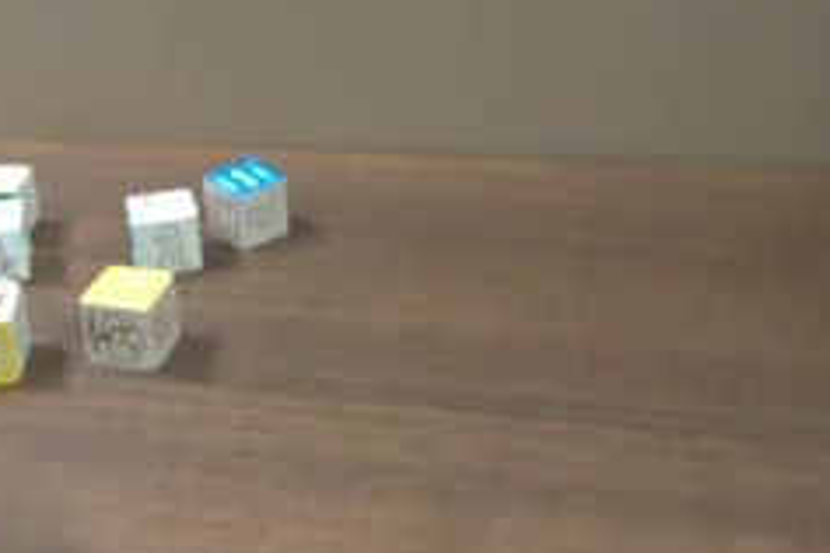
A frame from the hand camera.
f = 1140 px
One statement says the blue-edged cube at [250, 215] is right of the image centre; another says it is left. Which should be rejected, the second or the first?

the first

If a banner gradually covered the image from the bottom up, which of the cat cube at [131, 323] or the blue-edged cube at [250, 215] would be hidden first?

the cat cube

